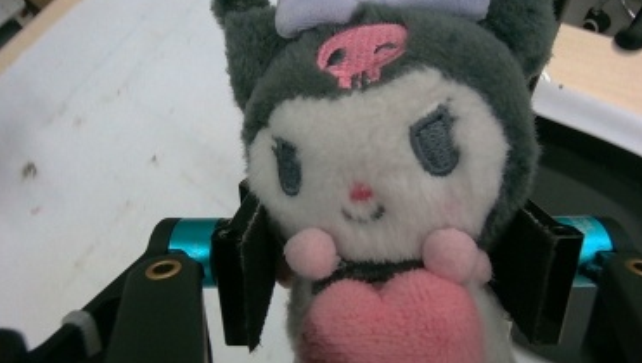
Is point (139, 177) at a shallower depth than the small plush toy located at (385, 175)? no
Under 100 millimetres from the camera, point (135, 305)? yes
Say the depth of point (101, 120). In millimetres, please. 427 millimetres
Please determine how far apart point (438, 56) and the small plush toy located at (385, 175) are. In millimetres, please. 25 millimetres
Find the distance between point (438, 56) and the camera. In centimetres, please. 7.0 centimetres
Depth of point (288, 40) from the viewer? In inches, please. 3.3 inches
